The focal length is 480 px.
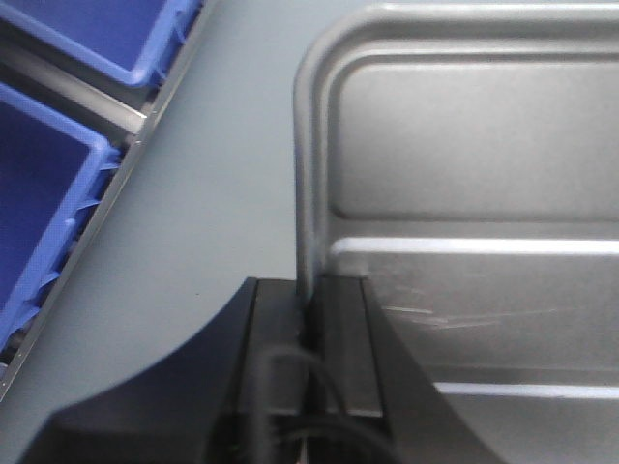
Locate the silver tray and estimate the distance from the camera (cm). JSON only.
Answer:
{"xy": [464, 193], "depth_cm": 11.7}

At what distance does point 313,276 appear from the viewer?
0.11 metres

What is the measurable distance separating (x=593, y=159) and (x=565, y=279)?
3.3 cm

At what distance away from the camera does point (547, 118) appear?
0.11 meters

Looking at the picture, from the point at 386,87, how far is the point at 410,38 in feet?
0.04

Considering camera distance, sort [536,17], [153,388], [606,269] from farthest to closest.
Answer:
[606,269]
[536,17]
[153,388]

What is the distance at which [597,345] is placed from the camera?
13.2 cm

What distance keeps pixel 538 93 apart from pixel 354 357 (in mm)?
76

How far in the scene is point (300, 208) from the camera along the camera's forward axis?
0.361 ft

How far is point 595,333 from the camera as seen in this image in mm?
131

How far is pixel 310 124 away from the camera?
4.15 inches

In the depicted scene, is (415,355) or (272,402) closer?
(272,402)

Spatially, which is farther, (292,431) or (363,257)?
(363,257)

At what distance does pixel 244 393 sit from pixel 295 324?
0.03m

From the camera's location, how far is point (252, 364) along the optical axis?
0.08 meters

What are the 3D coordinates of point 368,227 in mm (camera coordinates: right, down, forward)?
(17, 4, 118)

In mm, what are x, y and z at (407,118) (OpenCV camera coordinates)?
(26, -22, 112)

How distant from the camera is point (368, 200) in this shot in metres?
0.12
